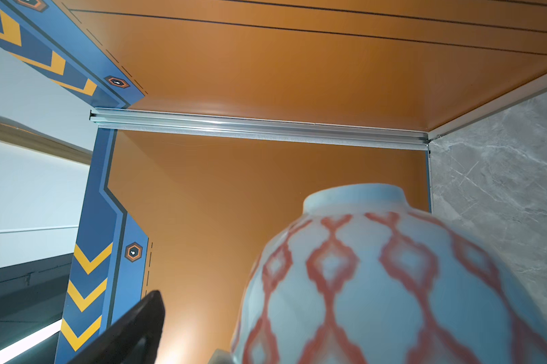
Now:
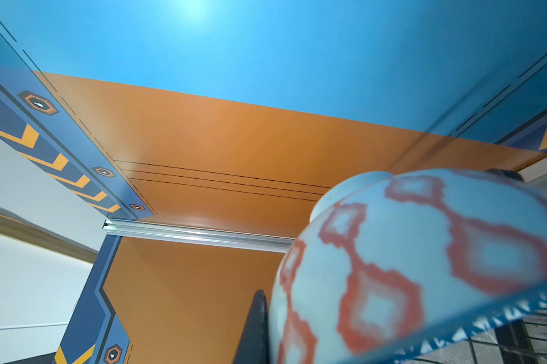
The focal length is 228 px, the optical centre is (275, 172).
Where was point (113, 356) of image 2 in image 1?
[134, 253]
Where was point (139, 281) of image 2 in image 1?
[146, 179]
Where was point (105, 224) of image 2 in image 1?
[91, 114]
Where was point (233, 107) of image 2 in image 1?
out of view
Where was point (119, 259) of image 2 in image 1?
[119, 156]
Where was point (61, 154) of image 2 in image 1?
out of view
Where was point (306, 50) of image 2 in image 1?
out of view
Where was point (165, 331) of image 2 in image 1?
[185, 229]
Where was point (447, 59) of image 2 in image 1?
out of view
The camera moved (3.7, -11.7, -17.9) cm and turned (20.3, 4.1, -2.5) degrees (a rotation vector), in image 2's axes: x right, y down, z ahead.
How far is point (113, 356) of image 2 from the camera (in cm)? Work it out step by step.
Same point in image 1: (134, 253)
Lens distortion: small, but non-square pixels can throw off triangulation
Depth: about 65.3 cm
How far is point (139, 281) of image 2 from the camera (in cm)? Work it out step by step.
Same point in image 1: (146, 179)
Lens distortion: small, but non-square pixels can throw off triangulation
Depth: about 74.8 cm
